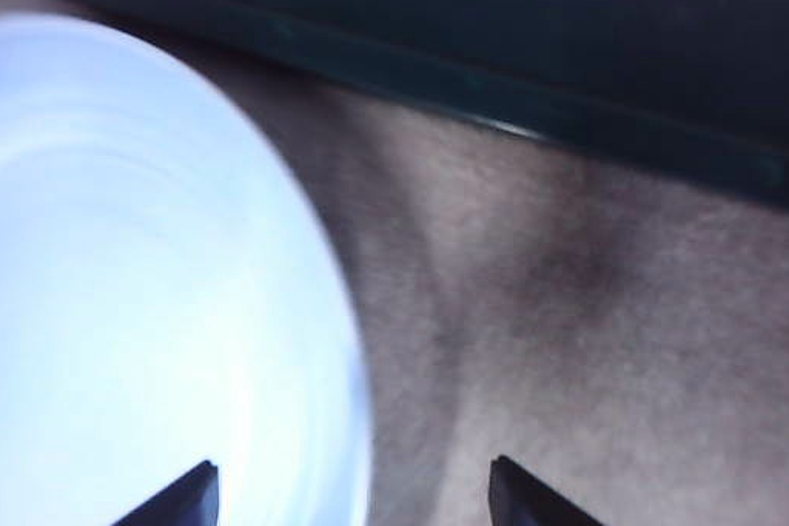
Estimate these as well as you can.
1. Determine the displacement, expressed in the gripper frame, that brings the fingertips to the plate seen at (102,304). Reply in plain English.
2.8 inches to the left, 0.2 inches up and 3.1 inches forward in the gripper frame.
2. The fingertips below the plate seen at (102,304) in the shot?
Yes.
